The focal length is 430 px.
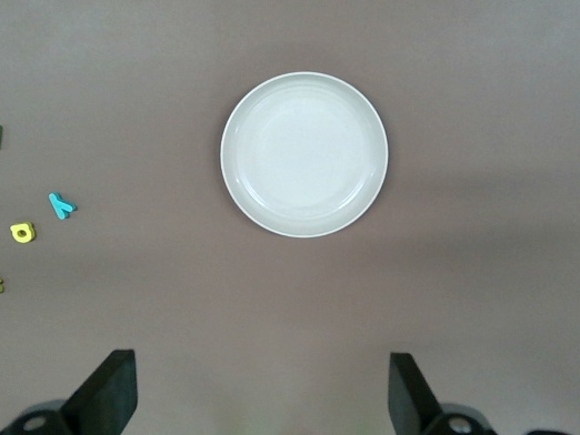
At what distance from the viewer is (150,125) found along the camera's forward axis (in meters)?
0.521

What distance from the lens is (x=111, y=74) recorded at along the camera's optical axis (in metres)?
0.503

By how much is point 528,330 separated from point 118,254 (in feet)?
1.889

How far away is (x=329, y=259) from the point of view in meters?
0.573

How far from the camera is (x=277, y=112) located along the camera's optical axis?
0.511 m

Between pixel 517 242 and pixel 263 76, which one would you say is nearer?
pixel 263 76

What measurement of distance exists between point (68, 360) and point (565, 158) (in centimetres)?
72.7

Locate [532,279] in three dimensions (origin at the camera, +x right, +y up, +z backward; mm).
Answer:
(331, -84, -580)

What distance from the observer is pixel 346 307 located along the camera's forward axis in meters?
0.595

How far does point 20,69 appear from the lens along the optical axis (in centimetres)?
50.2

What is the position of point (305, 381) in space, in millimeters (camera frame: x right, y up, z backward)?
(22, -238, -631)

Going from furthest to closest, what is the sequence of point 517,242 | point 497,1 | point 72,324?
1. point 72,324
2. point 517,242
3. point 497,1

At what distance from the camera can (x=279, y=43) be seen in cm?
49.2

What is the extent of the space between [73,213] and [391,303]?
438mm

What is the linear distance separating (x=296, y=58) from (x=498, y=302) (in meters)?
0.424

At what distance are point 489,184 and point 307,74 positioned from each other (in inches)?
10.62

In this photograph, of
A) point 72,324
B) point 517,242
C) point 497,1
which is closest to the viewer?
point 497,1

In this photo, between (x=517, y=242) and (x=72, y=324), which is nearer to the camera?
(x=517, y=242)

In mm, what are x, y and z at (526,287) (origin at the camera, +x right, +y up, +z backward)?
(324, -97, -584)

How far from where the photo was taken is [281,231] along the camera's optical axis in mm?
541

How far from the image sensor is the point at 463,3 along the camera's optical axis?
0.479m

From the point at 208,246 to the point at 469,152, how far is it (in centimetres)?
35.4

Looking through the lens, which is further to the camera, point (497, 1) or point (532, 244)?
point (532, 244)
